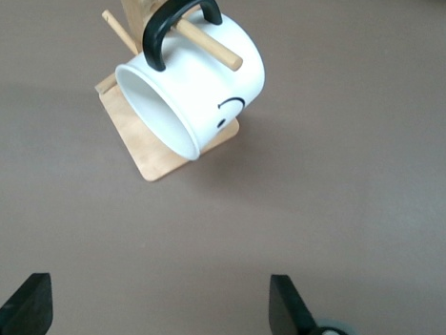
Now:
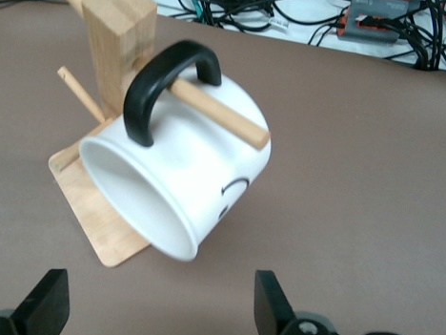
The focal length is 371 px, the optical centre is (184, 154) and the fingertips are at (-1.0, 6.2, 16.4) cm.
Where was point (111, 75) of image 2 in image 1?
[136, 17]
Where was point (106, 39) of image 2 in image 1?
out of view
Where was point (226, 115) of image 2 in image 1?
[212, 46]
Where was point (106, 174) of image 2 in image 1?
[136, 95]
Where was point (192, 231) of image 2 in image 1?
[194, 136]
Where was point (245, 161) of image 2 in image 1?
[239, 83]
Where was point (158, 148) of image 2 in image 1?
[169, 72]
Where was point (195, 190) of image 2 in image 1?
[197, 104]
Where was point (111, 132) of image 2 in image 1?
[136, 60]
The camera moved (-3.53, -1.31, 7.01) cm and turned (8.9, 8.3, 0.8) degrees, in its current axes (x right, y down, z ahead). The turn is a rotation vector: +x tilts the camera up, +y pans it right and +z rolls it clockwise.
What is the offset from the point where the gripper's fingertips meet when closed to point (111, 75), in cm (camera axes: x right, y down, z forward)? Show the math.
Match in image 1: (136, 17)
Lens distortion: small
With the camera's turn undone = (136, 17) rotated by (-8.9, -8.3, -0.8) degrees = (82, 78)
Parallax in x = 82 - 111 = -29 px
Pixels from centre = 82 - 184 = -102 px
Depth = (focal length * move right - pixels from centre * move ahead) / parallax = (371 * (-3.53) - (-102) * 7.01) / (-29) = (-1309.63 - (-715.02)) / (-29) = -594.61 / (-29) = 20.5 cm
Right of the camera = (x - centre x) * depth / focal length = (111 - 184) * 20.5 / 371 = -4.0 cm
Down from the camera = (y - centre y) * depth / focal length = (75 - 154) * 20.5 / 371 = -4.4 cm
From the fingertips = (right, down, depth) - fingertips = (-4.0, -4.4, 20.5) - (-1.0, 6.2, 16.4) = (-3.0, -10.6, 4.1) cm
If I closed now, would that point be between the fingertips? no
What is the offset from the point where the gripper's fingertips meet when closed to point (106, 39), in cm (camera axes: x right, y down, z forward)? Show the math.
Match in image 1: out of view, so can't triangulate
Depth by eye: about 17.3 cm
Right of the camera = (x - centre x) * depth / focal length = (106 - 184) * 17.3 / 371 = -3.6 cm
Down from the camera = (y - centre y) * depth / focal length = (39 - 154) * 17.3 / 371 = -5.4 cm
From the fingertips = (right, down, depth) - fingertips = (-3.6, -5.4, 17.3) - (-1.0, 6.2, 16.4) = (-2.6, -11.6, 0.9) cm
If I closed now, would that point be between the fingertips? no
